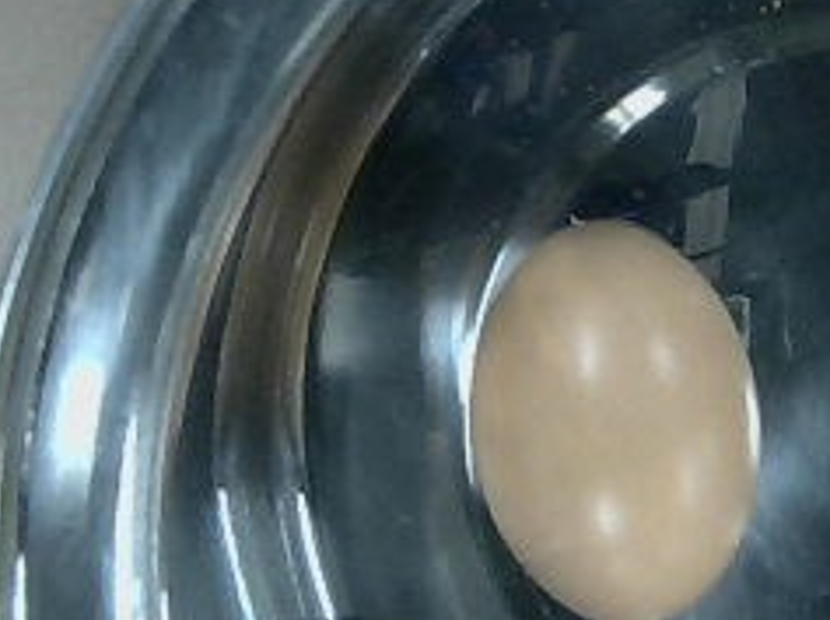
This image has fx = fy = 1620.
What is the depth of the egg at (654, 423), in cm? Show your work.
True span ~ 4.5 cm
Opposite edges: (471, 423), (758, 423)
Apparent span = 758 - 471 = 287 px
Distance from the camera = focal length * true span / apparent span = 1620 * 4.5 / 287 = 25.4 cm
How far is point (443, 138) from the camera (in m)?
0.251
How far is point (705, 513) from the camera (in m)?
0.249
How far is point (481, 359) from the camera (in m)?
0.254
